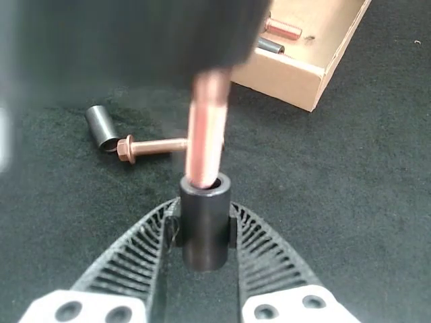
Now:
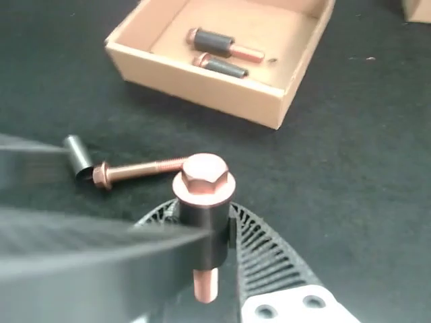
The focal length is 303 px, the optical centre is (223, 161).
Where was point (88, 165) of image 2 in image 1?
[112, 136]
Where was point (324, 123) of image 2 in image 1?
[363, 108]
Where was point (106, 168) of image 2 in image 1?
[131, 141]
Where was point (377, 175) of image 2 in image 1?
[417, 167]
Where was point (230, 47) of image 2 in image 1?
[266, 21]
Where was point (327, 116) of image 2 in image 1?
[366, 100]
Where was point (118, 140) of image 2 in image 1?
[143, 113]
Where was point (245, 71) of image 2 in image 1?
[281, 47]
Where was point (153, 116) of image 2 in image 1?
[180, 90]
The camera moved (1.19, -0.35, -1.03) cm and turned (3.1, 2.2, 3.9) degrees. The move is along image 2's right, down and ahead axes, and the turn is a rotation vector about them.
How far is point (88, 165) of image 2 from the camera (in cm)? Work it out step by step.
Match in image 1: (112, 136)
Lens distortion: small
Corrected for the turn = (112, 136) rotated by (-3.1, -2.2, -3.9) degrees = (98, 160)
Shift in x = 98 − 88 = 10 px
Pixels from centre = 98 − 223 = -125 px
Depth = (focal length × move right − pixels from centre × move ahead) ÷ shift = (303 × 1.19 − (-125) × (-1.03)) ÷ 10 = (360.57 − 128.75) ÷ 10 = 231.82 ÷ 10 = 23.2 cm
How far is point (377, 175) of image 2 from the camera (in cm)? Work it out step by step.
Match in image 1: (417, 167)
Lens distortion: small
Corrected for the turn = (417, 167) rotated by (-3.1, -2.2, -3.9) degrees = (402, 171)
Shift in x = 402 − 377 = 25 px
Pixels from centre = 402 − 223 = 179 px
Depth = (focal length × move right − pixels from centre × move ahead) ÷ shift = (303 × 1.19 − 179 × (-1.03)) ÷ 25 = (360.57 − (-184.37)) ÷ 25 = 544.94 ÷ 25 = 21.8 cm
